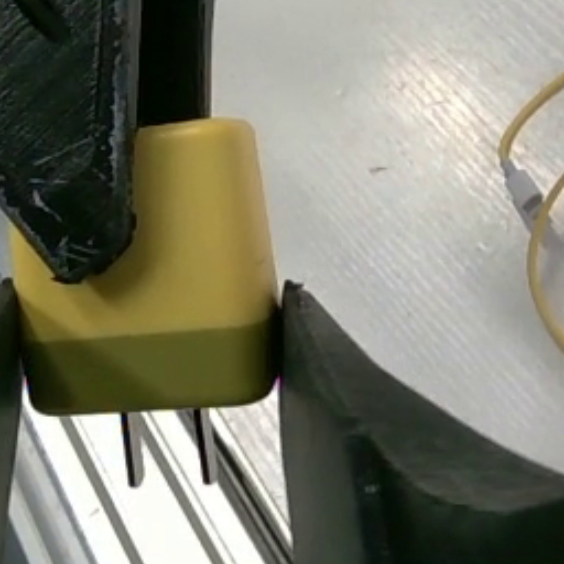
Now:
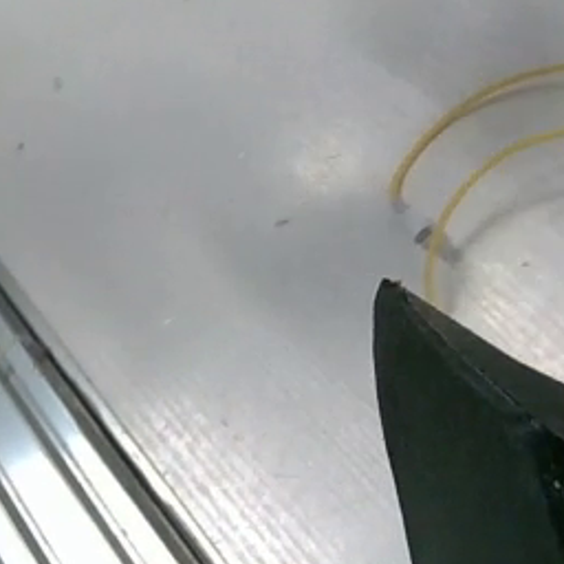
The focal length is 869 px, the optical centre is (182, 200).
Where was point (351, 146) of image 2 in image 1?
[460, 92]
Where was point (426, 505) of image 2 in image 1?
on the gripper
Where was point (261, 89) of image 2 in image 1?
[366, 19]
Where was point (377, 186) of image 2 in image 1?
[485, 140]
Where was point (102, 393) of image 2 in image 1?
hidden
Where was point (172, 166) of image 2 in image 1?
[263, 96]
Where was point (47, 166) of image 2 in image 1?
hidden
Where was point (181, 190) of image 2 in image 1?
[270, 123]
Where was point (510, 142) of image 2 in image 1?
out of view
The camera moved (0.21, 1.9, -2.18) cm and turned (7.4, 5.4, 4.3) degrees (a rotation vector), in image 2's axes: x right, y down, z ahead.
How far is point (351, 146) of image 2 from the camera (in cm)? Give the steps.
Match in image 1: (460, 92)
Lens distortion: small
Corrected for the turn = (460, 92) rotated by (-7.4, -5.4, -4.3) degrees = (366, 189)
Parallax in y = 189 - 146 = 43 px
Pixels from centre = 189 - 200 = -11 px
Depth = (focal length * move down - pixels from centre * move ahead) / parallax = (869 * 1.9 - (-11) * (-2.18)) / 43 = (1651.1 - 23.98) / 43 = 1627.12 / 43 = 37.8 cm
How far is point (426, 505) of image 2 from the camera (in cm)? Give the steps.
Match in image 1: it moves with the camera, so can't triangulate
Estimated depth ≈ 11.4 cm
